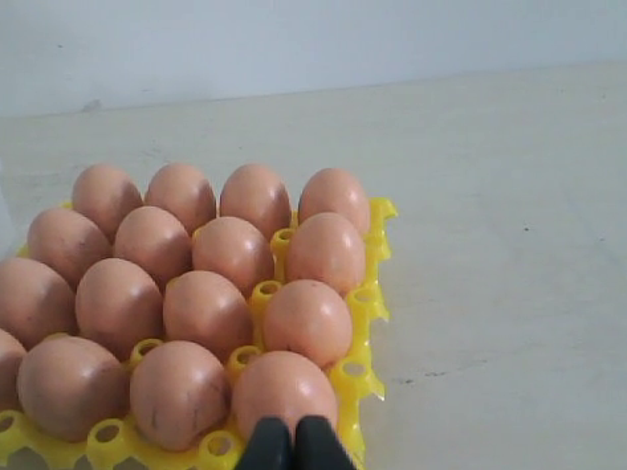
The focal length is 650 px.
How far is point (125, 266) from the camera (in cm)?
32.6
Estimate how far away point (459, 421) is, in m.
0.321
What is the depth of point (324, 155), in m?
0.547
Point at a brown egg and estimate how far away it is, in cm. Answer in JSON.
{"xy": [180, 392], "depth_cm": 26.8}
